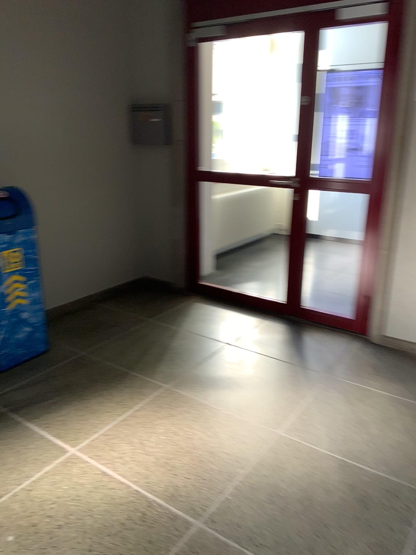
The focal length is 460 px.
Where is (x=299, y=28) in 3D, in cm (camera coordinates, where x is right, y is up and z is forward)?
(61, 167, 311)

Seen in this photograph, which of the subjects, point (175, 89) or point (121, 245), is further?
point (121, 245)

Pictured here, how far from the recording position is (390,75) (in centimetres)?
283

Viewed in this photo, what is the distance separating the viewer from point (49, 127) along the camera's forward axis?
11.0ft

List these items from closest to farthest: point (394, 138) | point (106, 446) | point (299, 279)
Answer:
point (106, 446), point (394, 138), point (299, 279)

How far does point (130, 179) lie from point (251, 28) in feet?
5.20

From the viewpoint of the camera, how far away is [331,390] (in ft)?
8.72

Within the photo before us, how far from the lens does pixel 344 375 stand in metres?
2.82

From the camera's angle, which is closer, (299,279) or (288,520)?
(288,520)

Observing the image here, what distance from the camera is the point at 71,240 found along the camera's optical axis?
3.71 metres

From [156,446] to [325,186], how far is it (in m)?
2.13

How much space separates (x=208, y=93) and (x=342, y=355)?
2510mm

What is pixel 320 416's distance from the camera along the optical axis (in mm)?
2418

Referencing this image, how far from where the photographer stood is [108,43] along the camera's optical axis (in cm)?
364

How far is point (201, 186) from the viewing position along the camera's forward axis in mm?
4160

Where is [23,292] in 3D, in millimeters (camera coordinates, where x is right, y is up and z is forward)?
(-1139, -103, 2844)

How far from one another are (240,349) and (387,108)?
1.80 metres

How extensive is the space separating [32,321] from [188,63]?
7.59 ft

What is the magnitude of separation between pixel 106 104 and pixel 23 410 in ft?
8.09

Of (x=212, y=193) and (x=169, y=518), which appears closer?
(x=169, y=518)

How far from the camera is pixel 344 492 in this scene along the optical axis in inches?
75.7

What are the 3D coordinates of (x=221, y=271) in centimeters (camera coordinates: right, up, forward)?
(13, 5, 492)

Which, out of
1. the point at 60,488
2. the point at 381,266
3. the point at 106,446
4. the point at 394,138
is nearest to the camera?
the point at 60,488
